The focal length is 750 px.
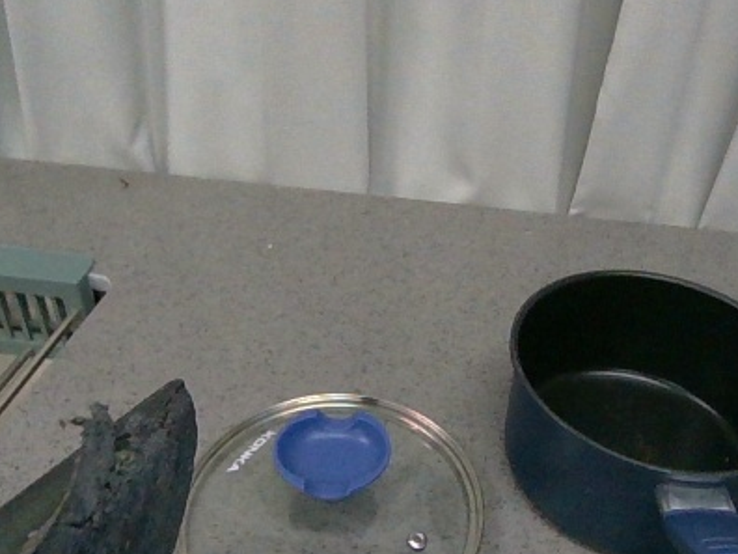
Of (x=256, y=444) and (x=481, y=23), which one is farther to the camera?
(x=481, y=23)

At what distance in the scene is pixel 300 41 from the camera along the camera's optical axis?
66.2 cm

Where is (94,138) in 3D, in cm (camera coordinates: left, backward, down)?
(27.4, -76.6, -13.8)

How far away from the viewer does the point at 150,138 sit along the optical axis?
77.1cm

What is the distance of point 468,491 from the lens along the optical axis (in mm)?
433

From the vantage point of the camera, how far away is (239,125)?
725mm

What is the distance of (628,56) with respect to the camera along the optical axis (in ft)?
1.985

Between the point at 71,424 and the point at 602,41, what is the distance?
506mm

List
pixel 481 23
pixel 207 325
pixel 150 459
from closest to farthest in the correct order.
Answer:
pixel 150 459 < pixel 207 325 < pixel 481 23

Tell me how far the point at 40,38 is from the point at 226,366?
391 millimetres

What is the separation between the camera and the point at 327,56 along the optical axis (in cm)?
66.5

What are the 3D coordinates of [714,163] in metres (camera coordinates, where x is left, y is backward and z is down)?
(-0.320, -0.663, -0.106)

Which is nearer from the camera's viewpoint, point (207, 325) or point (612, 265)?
point (207, 325)

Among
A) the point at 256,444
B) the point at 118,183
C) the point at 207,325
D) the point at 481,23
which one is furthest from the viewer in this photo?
the point at 118,183

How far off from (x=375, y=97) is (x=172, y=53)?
19.0cm

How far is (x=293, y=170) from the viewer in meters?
0.740

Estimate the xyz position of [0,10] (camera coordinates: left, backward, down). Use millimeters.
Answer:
(345, -723, -251)

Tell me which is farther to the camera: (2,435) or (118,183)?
(118,183)

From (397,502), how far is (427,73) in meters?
0.392

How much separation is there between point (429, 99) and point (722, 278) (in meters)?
0.306

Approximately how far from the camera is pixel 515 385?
417 millimetres

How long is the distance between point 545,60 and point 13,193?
1.685ft

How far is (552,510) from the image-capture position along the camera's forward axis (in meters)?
0.406
